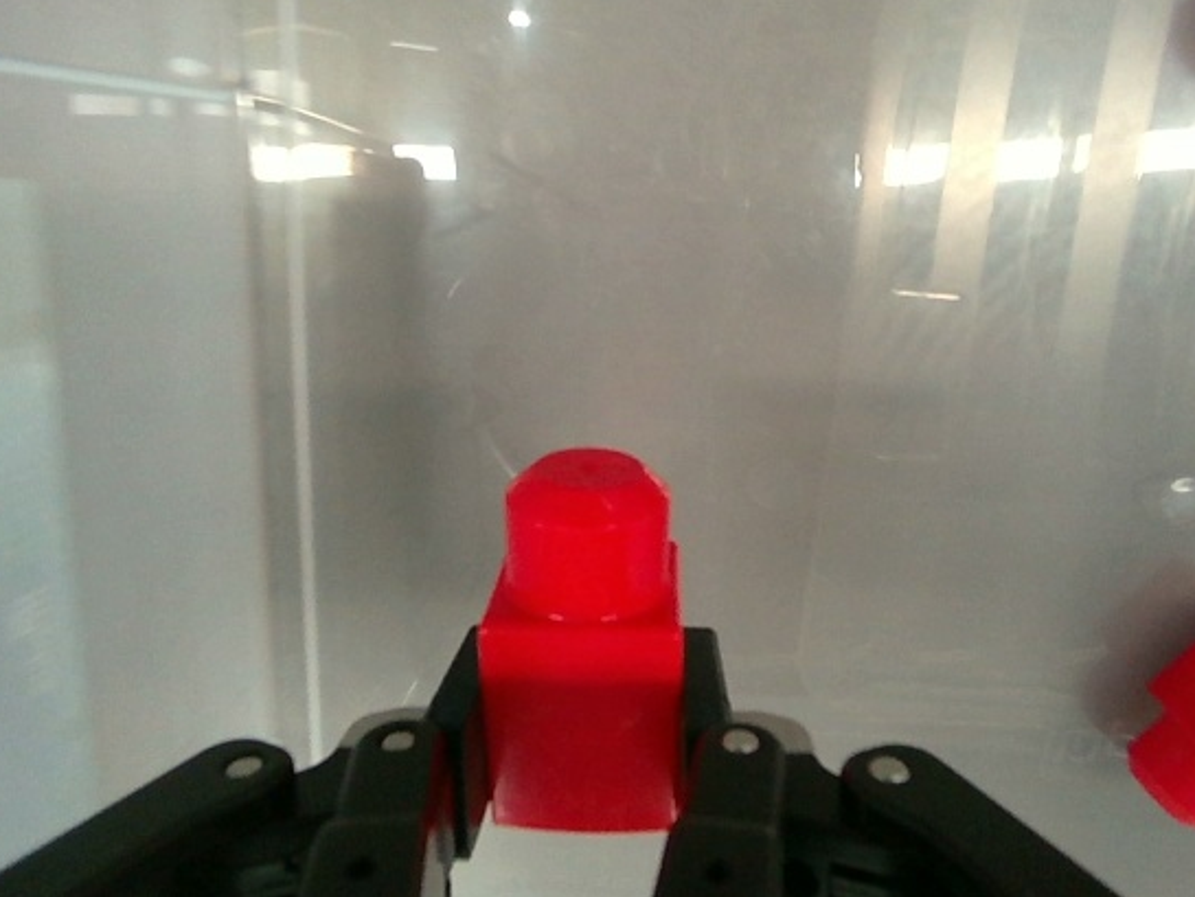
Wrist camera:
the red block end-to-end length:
6.3 centimeters
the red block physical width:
3.2 centimeters
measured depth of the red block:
13.3 centimeters
